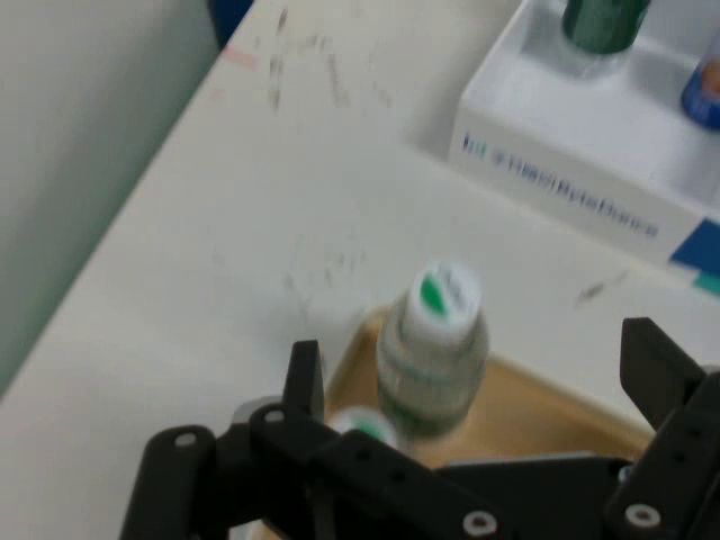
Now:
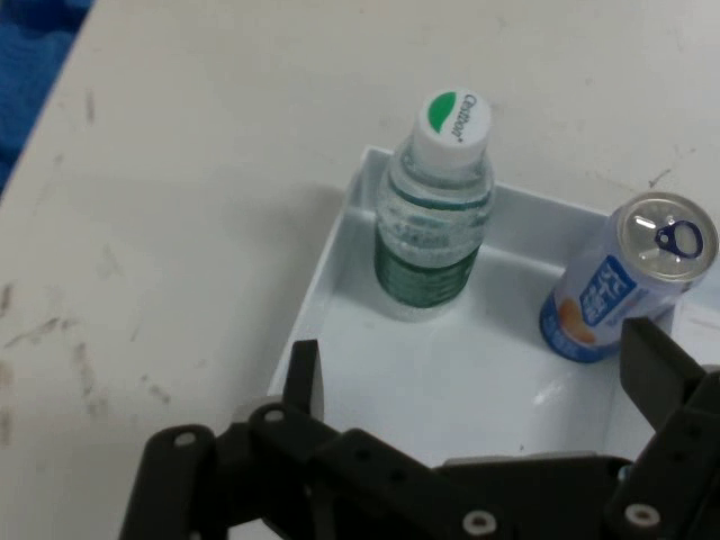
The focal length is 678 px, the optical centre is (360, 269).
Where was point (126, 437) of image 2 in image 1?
[356, 124]
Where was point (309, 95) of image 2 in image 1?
out of view
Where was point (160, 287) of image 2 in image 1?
[389, 37]
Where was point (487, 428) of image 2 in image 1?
[627, 162]
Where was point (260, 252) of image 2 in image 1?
[467, 26]
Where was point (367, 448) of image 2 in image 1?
on the gripper
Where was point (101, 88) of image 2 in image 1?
out of view
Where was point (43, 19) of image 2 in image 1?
out of view
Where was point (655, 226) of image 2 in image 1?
out of view
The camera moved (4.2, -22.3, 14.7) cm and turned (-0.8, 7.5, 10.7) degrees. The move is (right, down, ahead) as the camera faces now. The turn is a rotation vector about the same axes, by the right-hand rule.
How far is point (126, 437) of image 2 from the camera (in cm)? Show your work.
Match in image 1: (356, 124)
Lens distortion: small
Without the rotation = (356, 124) rotated by (0.8, -7.5, -10.7) degrees = (239, 124)
Shift in y = 124 - 437 = -313 px
Pixels from centre = 124 - 269 = -145 px
Depth = (focal length × move down - pixels from centre × move ahead) / shift = (678 × (-22.3) - (-145) × 14.7) / (-313) = (-15119.4 - (-2131.5)) / (-313) = -12987.9 / (-313) = 41.5 cm
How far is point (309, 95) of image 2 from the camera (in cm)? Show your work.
Match in image 1: out of view, so can't triangulate
Estimated depth ≈ 53.2 cm
